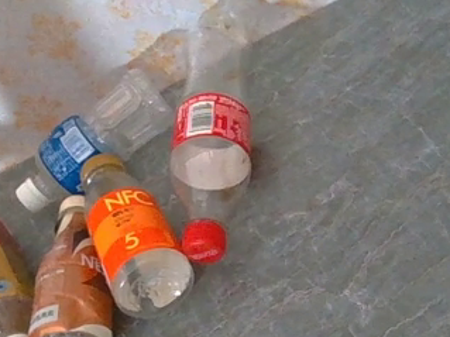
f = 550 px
Q1. Does the orange-label bottle @ (129, 224) fall inside the left half of the frame?
A1. yes

Q2. If the aim is to nudge the orange-label bottle @ (129, 224) so it ends up further from the red cap @ (203, 234), should the gripper contact the orange-label bottle @ (129, 224) on its left or right side from the camera's perspective?
A2. right

